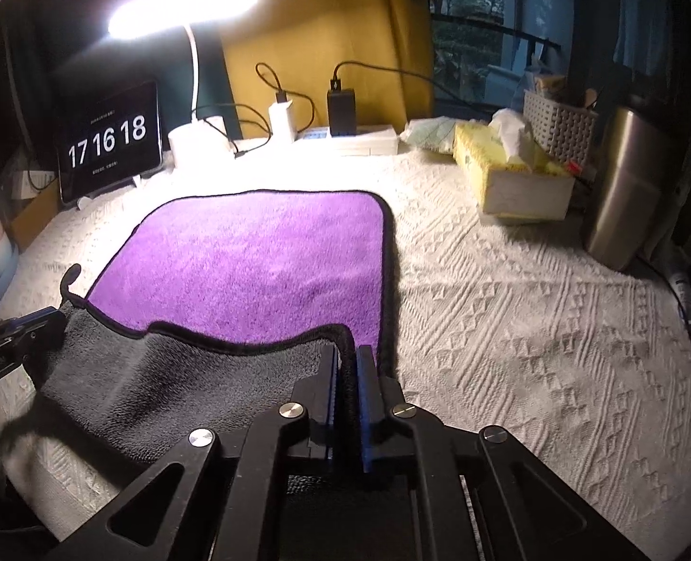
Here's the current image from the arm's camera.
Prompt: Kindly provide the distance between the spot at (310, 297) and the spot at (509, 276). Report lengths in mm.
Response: 156 mm.

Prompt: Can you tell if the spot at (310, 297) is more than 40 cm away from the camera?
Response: No.

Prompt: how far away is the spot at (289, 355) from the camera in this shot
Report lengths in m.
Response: 0.158 m.

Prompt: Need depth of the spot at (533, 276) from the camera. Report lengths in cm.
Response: 20.7 cm.

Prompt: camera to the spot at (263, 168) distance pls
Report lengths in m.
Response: 0.374 m.

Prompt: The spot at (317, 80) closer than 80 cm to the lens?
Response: Yes.

